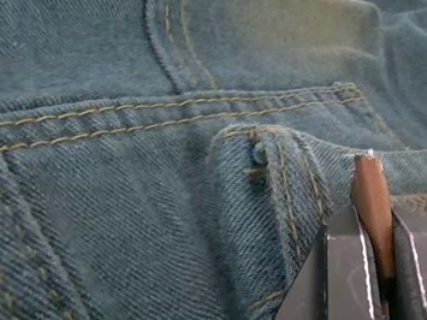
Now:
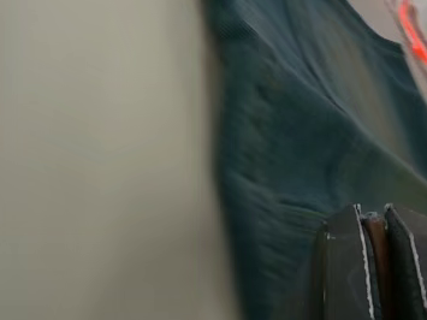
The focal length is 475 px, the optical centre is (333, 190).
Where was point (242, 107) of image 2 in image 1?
out of view
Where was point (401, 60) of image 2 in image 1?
out of view
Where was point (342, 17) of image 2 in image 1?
out of view
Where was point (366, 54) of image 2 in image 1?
out of view
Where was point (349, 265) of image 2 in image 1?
on the gripper
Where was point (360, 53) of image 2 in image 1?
out of view
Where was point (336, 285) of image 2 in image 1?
on the gripper
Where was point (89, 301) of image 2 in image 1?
out of view
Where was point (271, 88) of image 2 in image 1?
out of view
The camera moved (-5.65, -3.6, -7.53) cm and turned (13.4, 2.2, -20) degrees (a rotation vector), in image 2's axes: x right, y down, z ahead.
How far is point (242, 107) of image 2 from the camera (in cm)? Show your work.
Same point in image 1: out of view, so can't triangulate
Depth by eye ≈ 16.4 cm
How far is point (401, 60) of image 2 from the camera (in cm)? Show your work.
Same point in image 1: out of view, so can't triangulate
Depth by eye ≈ 41.6 cm
